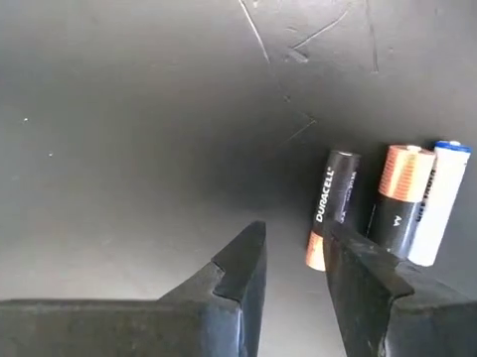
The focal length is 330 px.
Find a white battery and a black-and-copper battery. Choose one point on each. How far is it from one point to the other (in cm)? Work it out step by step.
White battery: pixel (451, 152), depth ≈ 11.1 cm
Black-and-copper battery: pixel (343, 162), depth ≈ 11.7 cm
Difference across the image ≈ 3.6 cm
Depth difference = 11.7 - 11.1 = 0.6 cm
Straight-line distance = √(difference across the image² + depth difference²) = √(3.6² + 0.6²) = 3.6 cm
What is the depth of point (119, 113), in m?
0.121
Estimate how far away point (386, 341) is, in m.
0.064
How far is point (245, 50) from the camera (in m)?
0.113
